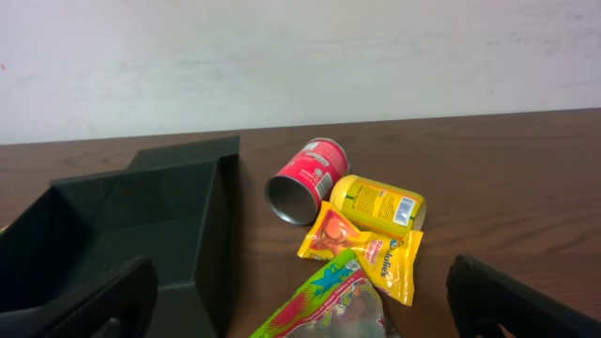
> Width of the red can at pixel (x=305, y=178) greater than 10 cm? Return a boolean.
False
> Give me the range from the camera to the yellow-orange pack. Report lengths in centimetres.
27.9 cm.
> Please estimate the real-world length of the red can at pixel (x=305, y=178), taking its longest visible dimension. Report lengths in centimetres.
11.9 cm.
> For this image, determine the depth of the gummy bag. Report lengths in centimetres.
23.3 cm.
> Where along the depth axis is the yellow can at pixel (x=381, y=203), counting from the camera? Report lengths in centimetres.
30.2 cm.
